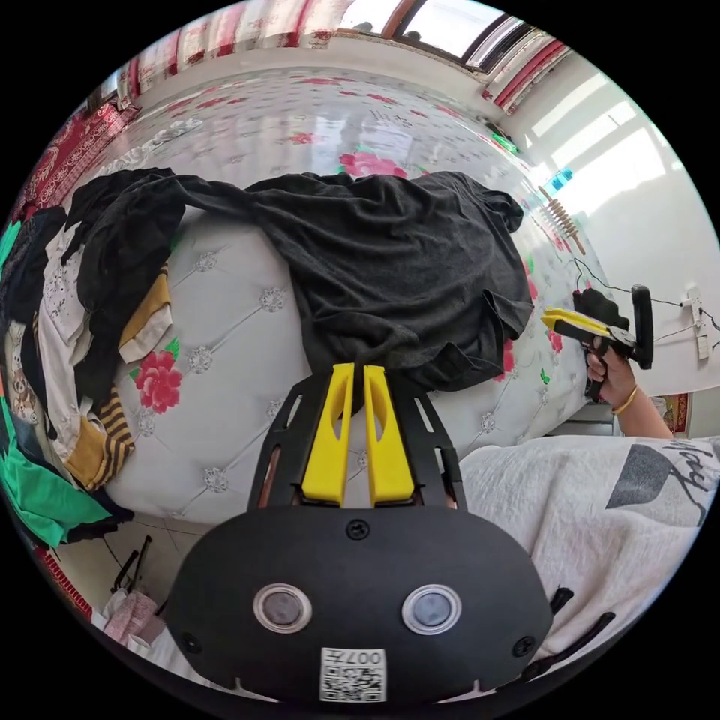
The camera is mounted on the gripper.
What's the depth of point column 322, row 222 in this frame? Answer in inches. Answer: 10.1 in.
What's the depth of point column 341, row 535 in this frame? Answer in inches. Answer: 1.7 in.
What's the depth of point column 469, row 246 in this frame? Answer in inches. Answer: 13.4 in.
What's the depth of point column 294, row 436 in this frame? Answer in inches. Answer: 3.0 in.
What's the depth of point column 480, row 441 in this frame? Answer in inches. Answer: 11.3 in.
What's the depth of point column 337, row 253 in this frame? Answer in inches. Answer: 10.5 in.
